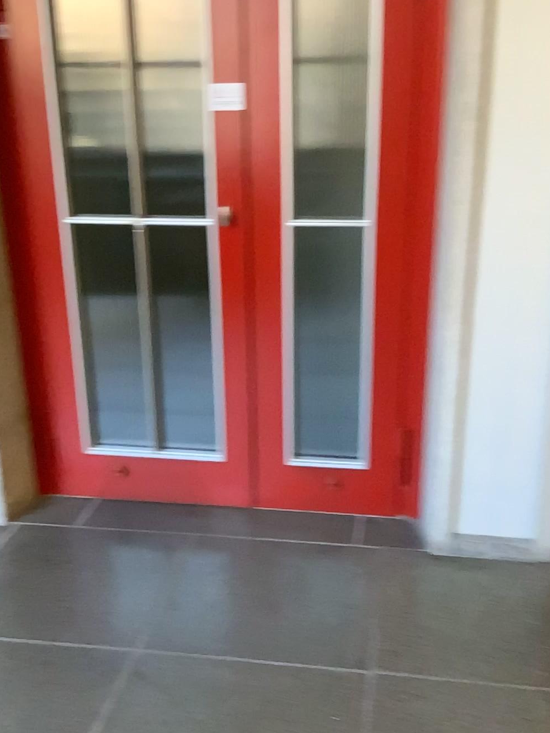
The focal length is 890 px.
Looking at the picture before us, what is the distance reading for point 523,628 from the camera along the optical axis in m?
2.58

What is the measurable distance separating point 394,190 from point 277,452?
1.04m

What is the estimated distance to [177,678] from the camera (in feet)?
7.76

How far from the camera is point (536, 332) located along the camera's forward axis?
277cm

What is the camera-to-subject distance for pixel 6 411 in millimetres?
3264

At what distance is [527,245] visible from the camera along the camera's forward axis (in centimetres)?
270

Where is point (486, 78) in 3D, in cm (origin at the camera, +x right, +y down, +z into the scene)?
(60, -82, 258)

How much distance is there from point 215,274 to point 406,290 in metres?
0.66

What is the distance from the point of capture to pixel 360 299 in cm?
303

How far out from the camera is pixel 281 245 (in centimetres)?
303

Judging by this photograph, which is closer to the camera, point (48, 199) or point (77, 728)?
point (77, 728)

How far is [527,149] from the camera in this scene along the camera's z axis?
2618 millimetres

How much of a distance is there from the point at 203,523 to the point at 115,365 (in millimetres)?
662

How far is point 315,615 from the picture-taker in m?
2.65

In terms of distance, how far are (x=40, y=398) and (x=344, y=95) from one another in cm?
155

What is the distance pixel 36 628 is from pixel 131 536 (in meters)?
0.60

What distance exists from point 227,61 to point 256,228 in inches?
20.9

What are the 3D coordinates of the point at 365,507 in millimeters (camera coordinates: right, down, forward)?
(330, 515, 3230)

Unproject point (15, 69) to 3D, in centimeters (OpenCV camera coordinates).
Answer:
(-86, -98, 299)
